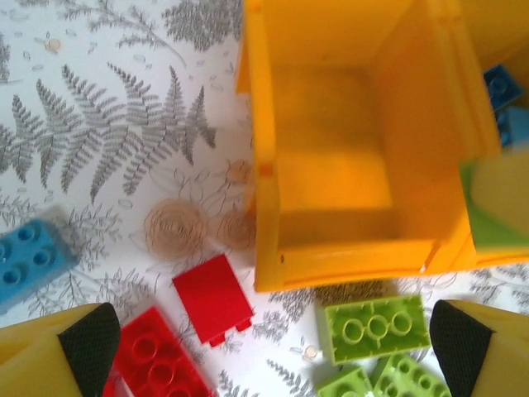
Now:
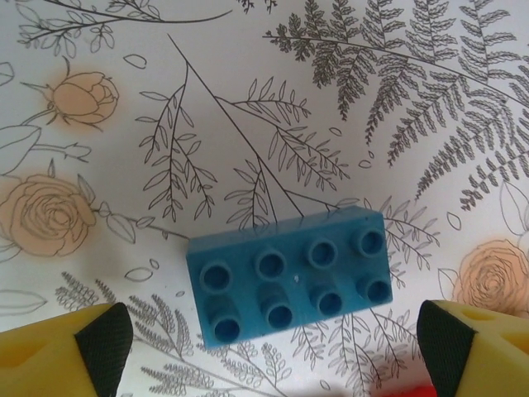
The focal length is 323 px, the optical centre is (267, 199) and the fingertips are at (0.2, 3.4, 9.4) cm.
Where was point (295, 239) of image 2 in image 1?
out of view
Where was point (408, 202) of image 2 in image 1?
[88, 206]
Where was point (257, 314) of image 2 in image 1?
out of view
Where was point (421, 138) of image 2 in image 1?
[80, 170]
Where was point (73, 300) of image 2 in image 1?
out of view
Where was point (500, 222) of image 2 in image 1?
[159, 190]
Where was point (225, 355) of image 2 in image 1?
out of view
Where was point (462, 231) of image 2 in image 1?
[135, 206]
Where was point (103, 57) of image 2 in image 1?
out of view
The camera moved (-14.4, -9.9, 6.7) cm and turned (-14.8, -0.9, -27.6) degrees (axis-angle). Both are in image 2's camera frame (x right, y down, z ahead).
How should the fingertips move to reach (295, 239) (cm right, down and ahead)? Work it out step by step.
In image 1: out of view, so can't triangulate
Depth ≈ 9.8 cm
Right of the camera = (x − centre x) × depth / focal length = (295 − 267) × 9.8 / 323 = 0.8 cm
Down from the camera = (y − centre y) × depth / focal length = (239 − 199) × 9.8 / 323 = 1.2 cm
Offset = (right, down, depth) − fingertips = (0.8, 1.2, 9.8) − (0.2, 3.4, 9.4) = (0.6, -2.2, 0.4) cm
Between the fingers? maybe
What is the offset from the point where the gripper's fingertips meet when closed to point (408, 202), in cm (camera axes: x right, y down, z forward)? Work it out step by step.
In image 1: (88, 206)
Lens distortion: small
Corrected for the turn = (88, 206) rotated by (14.8, 0.9, 27.6) degrees = (122, 36)
Shift in x = 122 − 408 = -286 px
Pixels from centre = 122 − 267 = -145 px
Depth = (focal length × move right − pixels from centre × move ahead) / shift = (323 × (-14.4) − (-145) × 6.7) / (-286) = (-4651.2 − (-971.5)) / (-286) = -3679.7 / (-286) = 12.9 cm
Right of the camera = (x − centre x) × depth / focal length = (408 − 267) × 12.9 / 323 = 5.6 cm
Down from the camera = (y − centre y) × depth / focal length = (202 − 199) × 12.9 / 323 = 0.1 cm
Offset = (right, down, depth) − fingertips = (5.6, 0.1, 12.9) − (0.2, 3.4, 9.4) = (5.4, -3.3, 3.5) cm
Between the fingers? no
